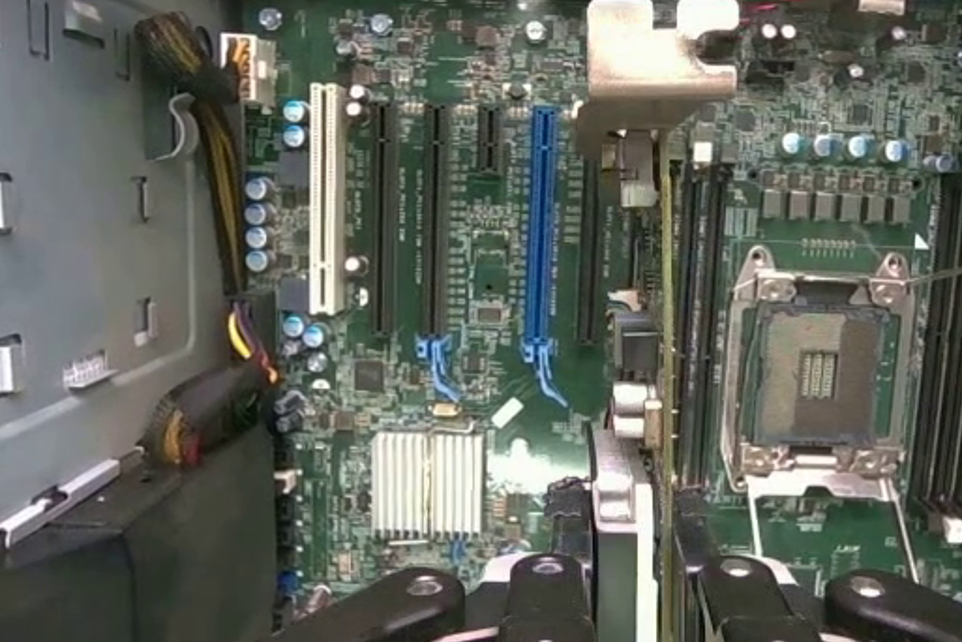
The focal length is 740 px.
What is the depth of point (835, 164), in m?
0.293
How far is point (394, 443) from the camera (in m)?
0.294
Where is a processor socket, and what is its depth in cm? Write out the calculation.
Pixel: (812, 376)
Edge pixels: (810, 487), (822, 275)
Size in the image = √((822 − 810)² + (487 − 275)²) = 212 px
True size ≈ 8.6 cm
Depth = focal length × true size ÷ size in the image = 740 × 8.6 ÷ 212 = 30.0 cm
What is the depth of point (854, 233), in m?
0.297
